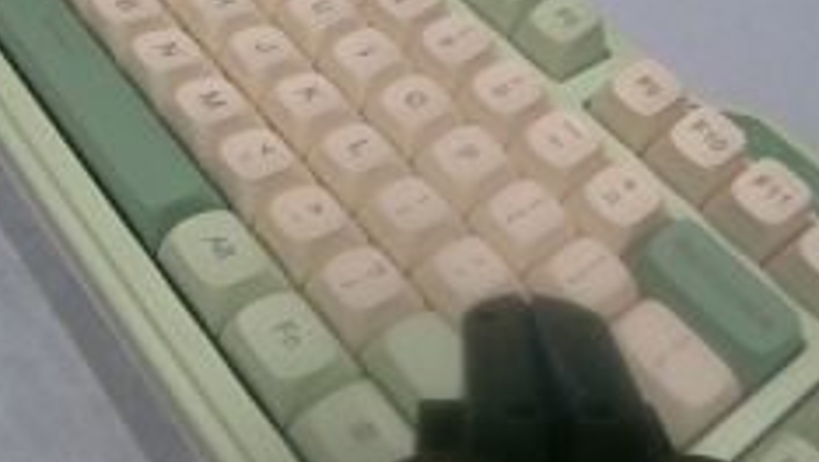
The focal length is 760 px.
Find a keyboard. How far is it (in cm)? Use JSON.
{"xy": [337, 134], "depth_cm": 16.4}
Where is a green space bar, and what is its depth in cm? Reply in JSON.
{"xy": [159, 190], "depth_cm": 15.1}
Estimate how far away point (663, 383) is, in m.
0.143
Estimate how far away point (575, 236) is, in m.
0.162
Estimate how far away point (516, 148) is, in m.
0.170
